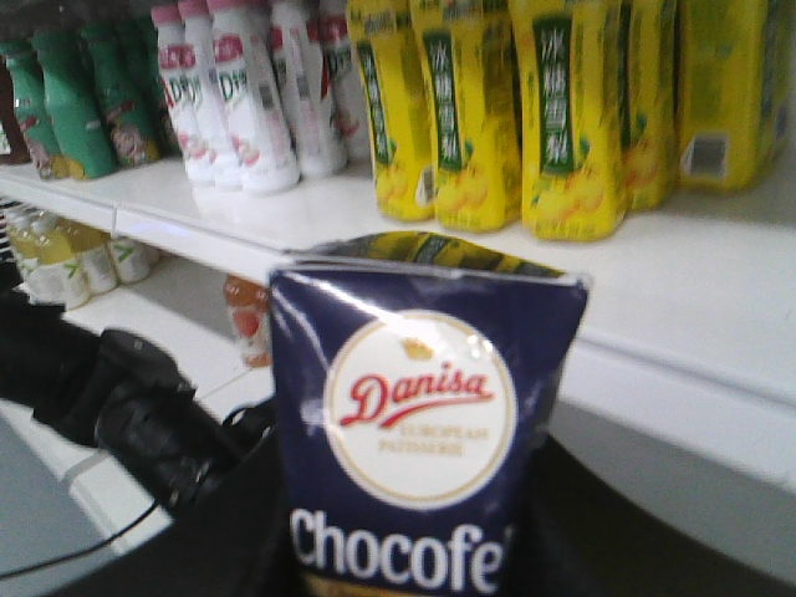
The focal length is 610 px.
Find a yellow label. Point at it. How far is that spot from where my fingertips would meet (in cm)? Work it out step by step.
Where the fingertips would meet: pixel (397, 432), depth ≈ 12.0 cm
Yellow label: pixel (463, 36), depth ≈ 39.2 cm
Ahead = object depth − fingertip depth = 39.2 − 12.0 = 27.2 cm
Right of the fingertips ≈ 4.2 cm
Down from the fingertips ≈ -18.5 cm
Total distance = √(ahead² + right² + down²) = √(27.2² + 4.2² + (-18.5)²) = 33.2 cm
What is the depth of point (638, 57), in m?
0.396
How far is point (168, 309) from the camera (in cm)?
100.1
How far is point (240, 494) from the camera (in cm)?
7.9
